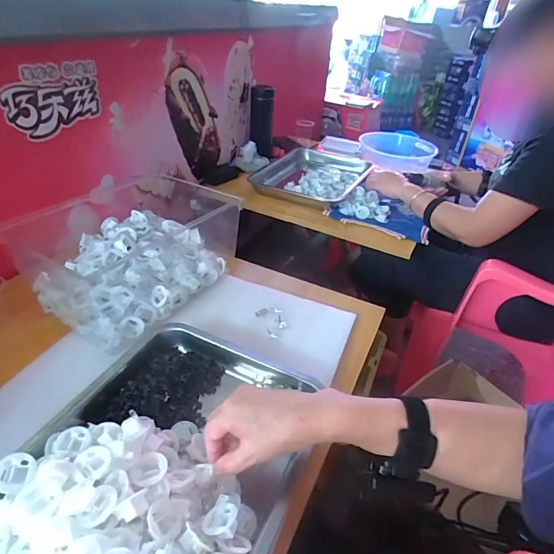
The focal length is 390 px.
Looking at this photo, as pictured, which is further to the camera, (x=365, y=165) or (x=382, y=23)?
(x=382, y=23)

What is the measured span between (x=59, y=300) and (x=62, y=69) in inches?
15.73

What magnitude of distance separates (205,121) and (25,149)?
0.485 meters

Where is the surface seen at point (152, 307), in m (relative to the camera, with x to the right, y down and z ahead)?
(-0.199, 0.049, 0.625)

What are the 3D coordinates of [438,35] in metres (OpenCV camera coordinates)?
(0.916, -1.372, 2.228)

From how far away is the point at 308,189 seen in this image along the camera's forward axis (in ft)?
3.450

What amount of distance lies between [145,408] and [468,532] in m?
0.476

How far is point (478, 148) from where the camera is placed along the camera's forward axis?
2280mm

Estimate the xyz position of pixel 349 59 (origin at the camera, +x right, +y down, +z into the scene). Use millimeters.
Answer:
(449, -1339, 2409)

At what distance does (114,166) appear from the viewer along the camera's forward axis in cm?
82.9

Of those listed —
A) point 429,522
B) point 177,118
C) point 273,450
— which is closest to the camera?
point 273,450

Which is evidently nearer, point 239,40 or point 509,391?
point 239,40

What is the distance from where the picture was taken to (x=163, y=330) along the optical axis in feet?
1.856

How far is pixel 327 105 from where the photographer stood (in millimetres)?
1529

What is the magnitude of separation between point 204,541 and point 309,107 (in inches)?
58.41

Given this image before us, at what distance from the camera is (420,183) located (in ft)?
3.533

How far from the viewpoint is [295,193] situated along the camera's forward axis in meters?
1.010

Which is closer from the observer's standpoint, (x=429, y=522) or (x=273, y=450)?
(x=273, y=450)

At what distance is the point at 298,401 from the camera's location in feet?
1.270

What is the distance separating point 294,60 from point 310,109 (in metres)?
0.232

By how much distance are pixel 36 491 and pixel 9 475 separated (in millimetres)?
51

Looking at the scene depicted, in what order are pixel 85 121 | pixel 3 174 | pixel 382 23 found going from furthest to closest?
pixel 382 23 → pixel 85 121 → pixel 3 174

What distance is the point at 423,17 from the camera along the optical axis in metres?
2.087
